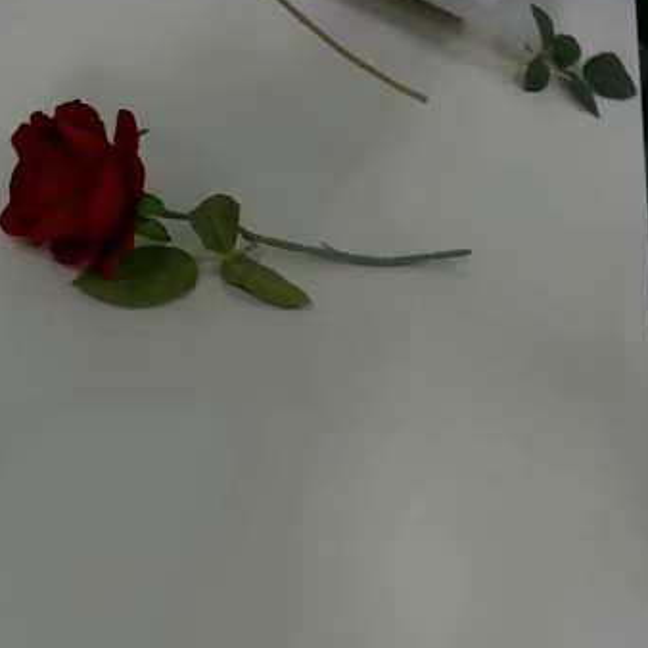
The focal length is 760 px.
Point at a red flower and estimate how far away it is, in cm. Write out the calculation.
Position in the image: (66, 185)
Edge pixels: (58, 260), (89, 106)
Span in pixels = sqrt((89 - 58)^2 + (260 - 106)^2) = 157 px
Physical span ≈ 8.5 cm
Depth = focal length * physical span / span in pixels = 760 * 8.5 / 157 = 41.1 cm
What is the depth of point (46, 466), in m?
0.37
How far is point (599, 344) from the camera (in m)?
0.55
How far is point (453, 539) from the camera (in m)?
0.43
